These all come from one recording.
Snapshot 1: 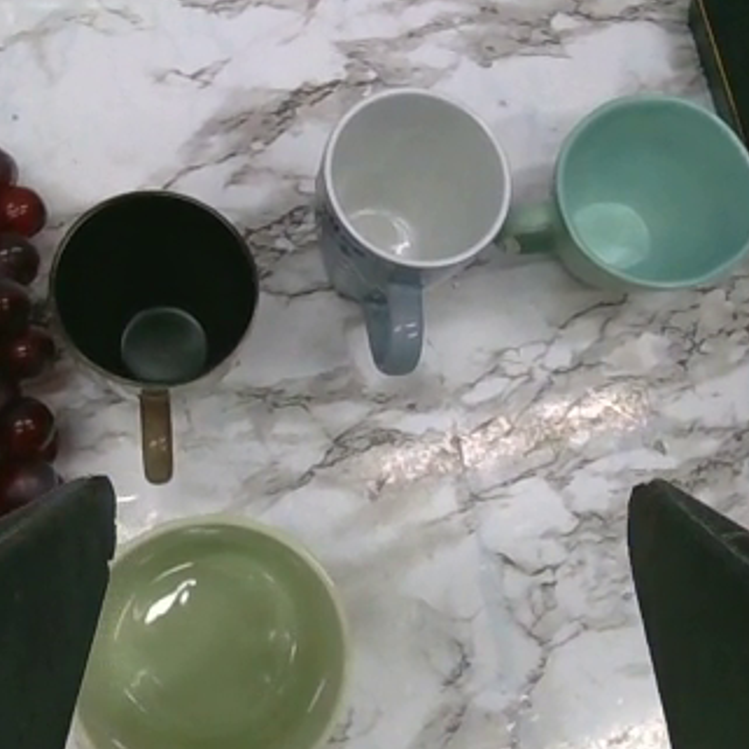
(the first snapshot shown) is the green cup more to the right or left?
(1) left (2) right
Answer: (2) right
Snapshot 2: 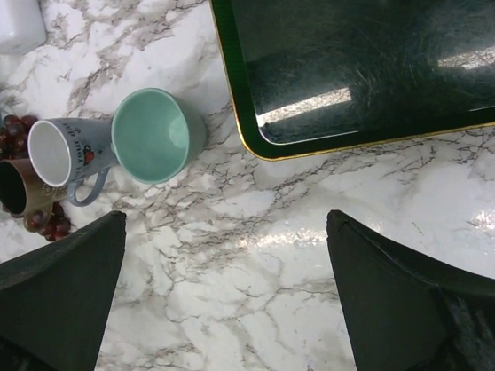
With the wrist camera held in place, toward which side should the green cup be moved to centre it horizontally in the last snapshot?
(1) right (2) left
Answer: (1) right
